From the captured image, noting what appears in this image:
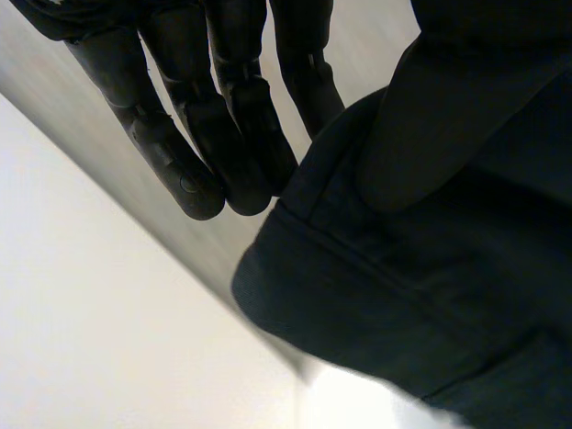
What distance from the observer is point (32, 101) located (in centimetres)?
56.6

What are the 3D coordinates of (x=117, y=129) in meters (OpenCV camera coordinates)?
(-0.268, -0.136, 0.572)

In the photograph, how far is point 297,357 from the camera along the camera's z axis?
0.660 meters

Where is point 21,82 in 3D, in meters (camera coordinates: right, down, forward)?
(-0.408, -0.204, 0.556)

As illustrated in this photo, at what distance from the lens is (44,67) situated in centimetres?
54.9

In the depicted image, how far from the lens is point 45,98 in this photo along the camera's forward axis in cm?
56.3

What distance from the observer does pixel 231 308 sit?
65.3cm

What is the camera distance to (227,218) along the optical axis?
0.598 metres

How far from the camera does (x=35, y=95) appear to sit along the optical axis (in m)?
0.562

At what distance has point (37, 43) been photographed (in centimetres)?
54.0

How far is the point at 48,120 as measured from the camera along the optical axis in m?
0.573
